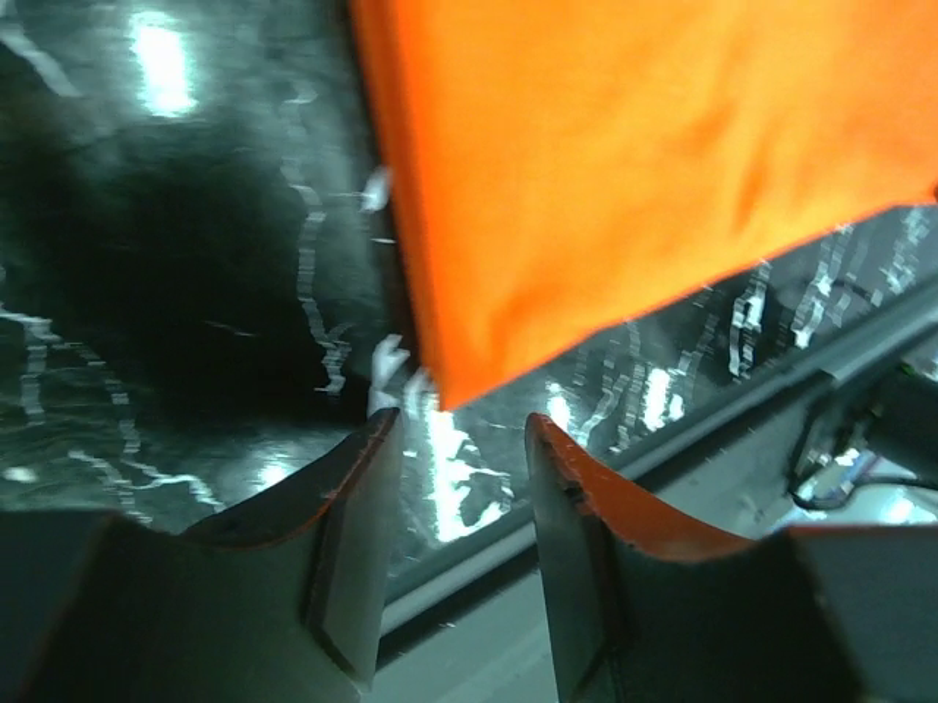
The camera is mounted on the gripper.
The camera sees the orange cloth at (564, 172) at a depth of 0.134 m.
